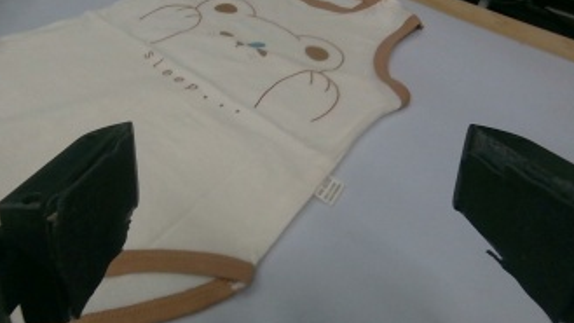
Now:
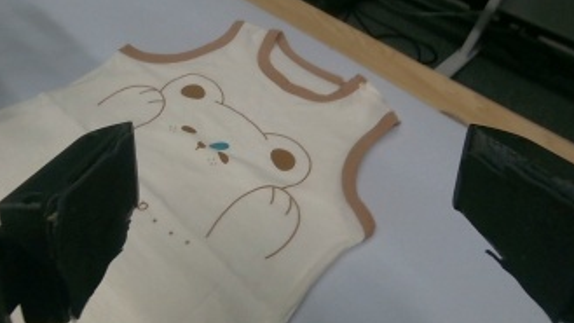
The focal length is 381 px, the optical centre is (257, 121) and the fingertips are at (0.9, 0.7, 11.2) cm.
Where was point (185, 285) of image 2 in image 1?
[241, 140]
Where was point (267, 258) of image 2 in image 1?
[313, 120]
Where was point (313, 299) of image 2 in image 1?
[360, 146]
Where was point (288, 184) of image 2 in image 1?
[325, 69]
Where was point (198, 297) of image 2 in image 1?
[254, 147]
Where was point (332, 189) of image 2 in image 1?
[366, 72]
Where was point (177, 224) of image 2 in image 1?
[226, 99]
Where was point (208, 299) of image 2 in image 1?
[263, 148]
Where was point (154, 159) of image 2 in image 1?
[198, 55]
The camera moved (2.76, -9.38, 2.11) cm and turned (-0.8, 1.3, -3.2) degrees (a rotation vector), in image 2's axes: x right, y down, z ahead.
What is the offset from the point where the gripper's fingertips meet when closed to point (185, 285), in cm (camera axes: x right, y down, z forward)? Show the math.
Match in image 1: (241, 140)
Lens distortion: small
With the camera's turn undone = (241, 140) rotated by (0.8, -1.3, 3.2) degrees = (231, 134)
Parallax in y = 134 - 285 = -151 px
Pixels from centre = 134 - 121 = 13 px
Depth = (focal length · move down - pixels from centre · move ahead) / parallax = (381 · (-9.38) - 13 · 2.11) / (-151) = (-3573.78 - 27.43) / (-151) = -3601.21 / (-151) = 23.8 cm
Right of the camera = (x - centre x) · depth / focal length = (185 - 257) · 23.8 / 381 = -4.5 cm
Down from the camera = (y - centre y) · depth / focal length = (285 - 121) · 23.8 / 381 = 10.2 cm
Offset = (right, down, depth) - fingertips = (-4.5, 10.2, 23.8) - (0.9, 0.7, 11.2) = (-5.4, 9.5, 12.6) cm
Would closing now pinch that exact spot? no
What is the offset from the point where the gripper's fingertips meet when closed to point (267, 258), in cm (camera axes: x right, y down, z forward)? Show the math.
Match in image 1: (313, 120)
Lens distortion: small
With the camera's turn undone = (313, 120) rotated by (0.8, -1.3, 3.2) degrees = (304, 118)
Parallax in y = 118 - 258 = -140 px
Pixels from centre = 118 - 121 = -3 px
Depth = (focal length · move down - pixels from centre · move ahead) / parallax = (381 · (-9.38) - (-3) · 2.11) / (-140) = (-3573.78 - (-6.33)) / (-140) = -3567.45 / (-140) = 25.5 cm
Right of the camera = (x - centre x) · depth / focal length = (267 - 257) · 25.5 / 381 = 0.7 cm
Down from the camera = (y - centre y) · depth / focal length = (258 - 121) · 25.5 / 381 = 9.2 cm
Offset = (right, down, depth) - fingertips = (0.7, 9.2, 25.5) - (0.9, 0.7, 11.2) = (-0.2, 8.5, 14.3) cm
Would closing now pinch that exact spot? no
